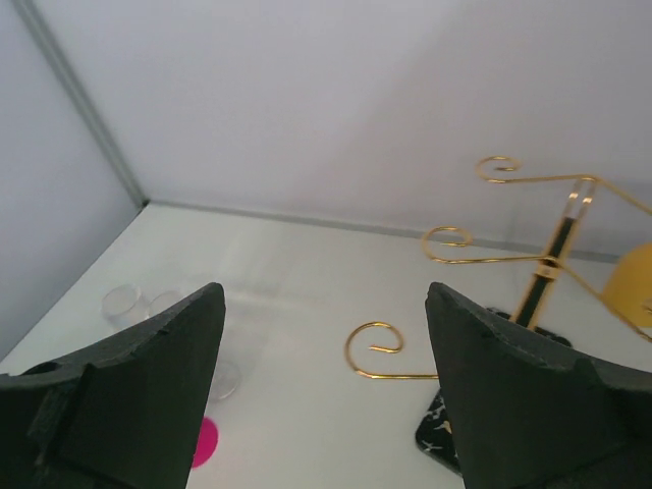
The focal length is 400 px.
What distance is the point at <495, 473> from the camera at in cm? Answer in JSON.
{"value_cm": 9.0}
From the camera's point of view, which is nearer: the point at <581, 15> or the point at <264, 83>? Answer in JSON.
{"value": "point at <581, 15>"}
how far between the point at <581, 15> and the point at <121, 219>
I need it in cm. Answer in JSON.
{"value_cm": 104.5}
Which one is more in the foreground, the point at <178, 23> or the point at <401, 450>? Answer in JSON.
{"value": "point at <401, 450>"}
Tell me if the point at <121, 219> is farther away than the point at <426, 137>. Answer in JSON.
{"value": true}
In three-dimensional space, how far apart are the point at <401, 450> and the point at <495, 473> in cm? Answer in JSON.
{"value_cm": 51.7}
